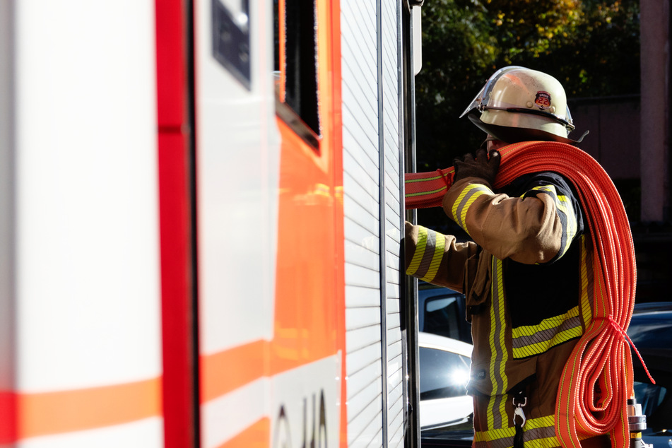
- Let me check the distance from the white helmet located at (522,107) to the yellow reflective stripe located at (497,351). Measure in meters.
- The 3D distance between the white helmet located at (522,107) and the yellow reflective stripe located at (497,351) comes to 0.68 meters.
- Determine whether the white helmet located at (522,107) is narrower than 0.5 meters.
- yes
- Grasp planning: width of the yellow reflective stripe located at (497,351), in meters?
- The span of the yellow reflective stripe located at (497,351) from edge to edge is 0.04 meters.
- Could you tell me the width of the firefighter glove, in meters?
- The span of the firefighter glove from edge to edge is 0.12 meters.
- how big is the white helmet located at (522,107) lengthwise
Measure in meters.
- Based on the photo, the length of the white helmet located at (522,107) is estimated at 0.33 meters.
